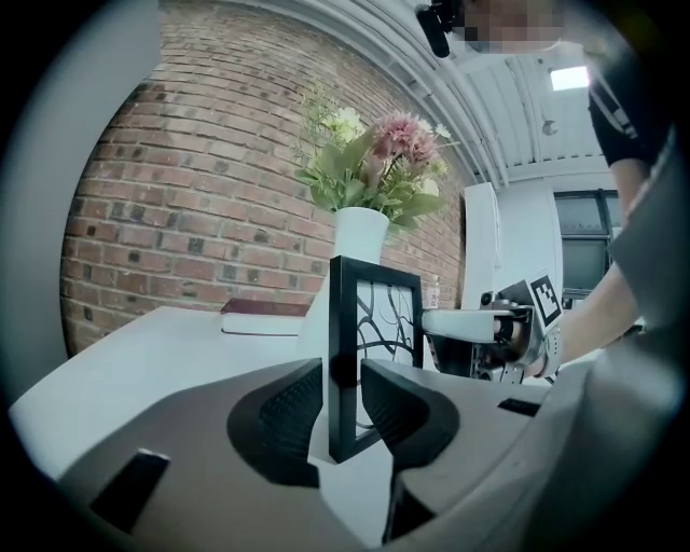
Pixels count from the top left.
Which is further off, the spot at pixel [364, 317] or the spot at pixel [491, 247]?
the spot at pixel [491, 247]
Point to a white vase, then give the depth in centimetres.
[356, 232], 14.6 cm
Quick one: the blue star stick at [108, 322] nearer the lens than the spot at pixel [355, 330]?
I can't spot any blue star stick.
